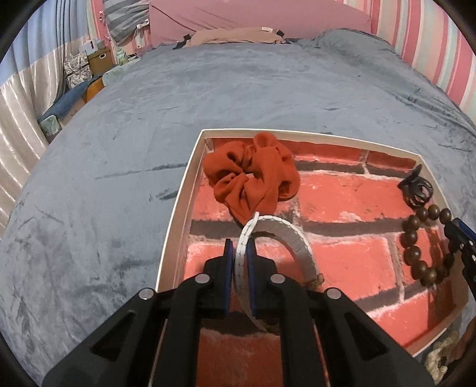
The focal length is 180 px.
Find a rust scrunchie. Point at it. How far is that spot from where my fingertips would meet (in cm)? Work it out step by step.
Where the fingertips would meet: at (238, 243), depth ≈ 13.1 cm
Rust scrunchie: at (275, 180), depth ≈ 14.9 cm
Ahead = object depth − fingertip depth = 14.9 − 13.1 = 1.8 cm
Right of the fingertips ≈ 3.0 cm
Down from the fingertips ≈ -4.7 cm
Total distance = √(ahead² + right² + down²) = √(1.8² + 3.0² + (-4.7)²) = 5.9 cm
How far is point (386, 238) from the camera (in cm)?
14.0
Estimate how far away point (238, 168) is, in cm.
15.9
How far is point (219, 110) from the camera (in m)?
0.28
